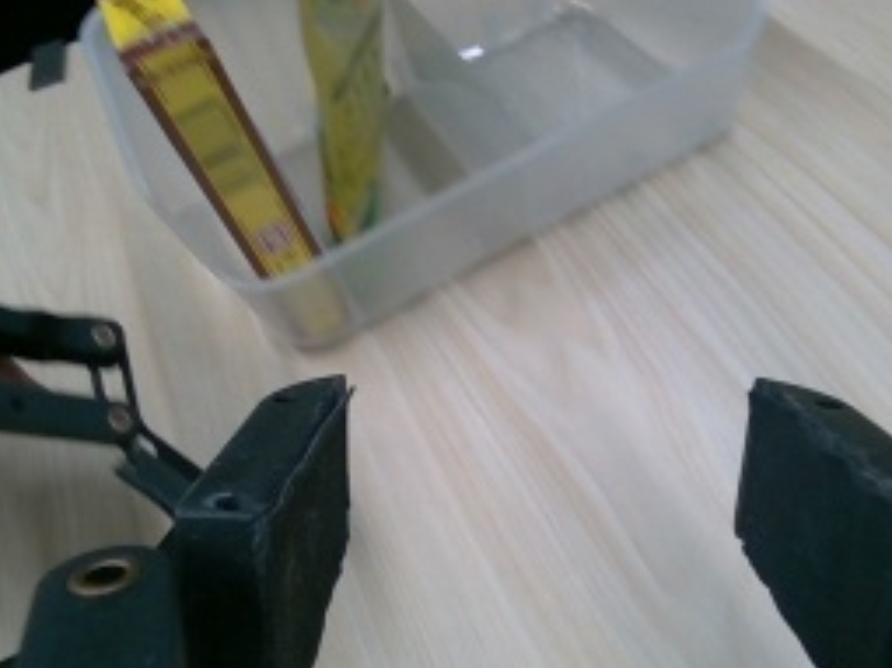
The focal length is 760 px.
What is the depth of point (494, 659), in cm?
22.4
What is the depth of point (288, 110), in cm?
35.9
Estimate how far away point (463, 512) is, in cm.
25.1
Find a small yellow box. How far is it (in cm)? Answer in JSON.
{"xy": [211, 127], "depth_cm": 22.1}
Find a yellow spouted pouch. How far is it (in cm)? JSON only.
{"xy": [344, 89], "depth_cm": 23.4}
